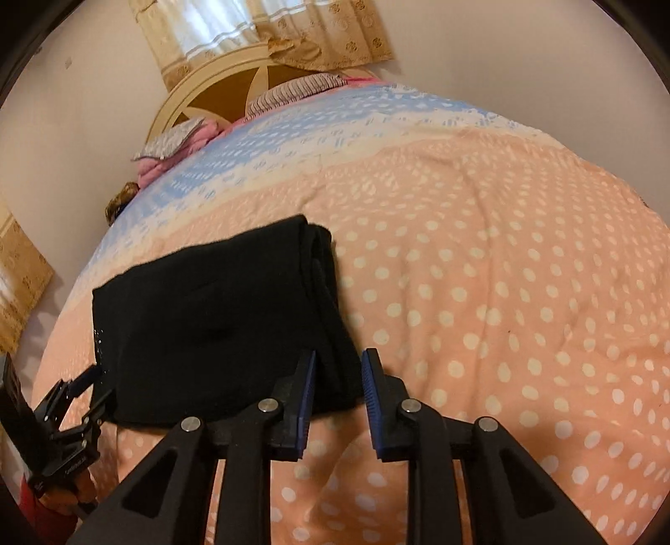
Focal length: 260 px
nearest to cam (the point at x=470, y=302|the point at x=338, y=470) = point at x=338, y=470
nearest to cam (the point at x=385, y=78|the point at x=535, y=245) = point at x=535, y=245
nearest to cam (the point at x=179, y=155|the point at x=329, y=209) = point at x=329, y=209
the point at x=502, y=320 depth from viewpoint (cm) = 12.5
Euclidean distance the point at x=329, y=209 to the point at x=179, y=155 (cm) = 137.2
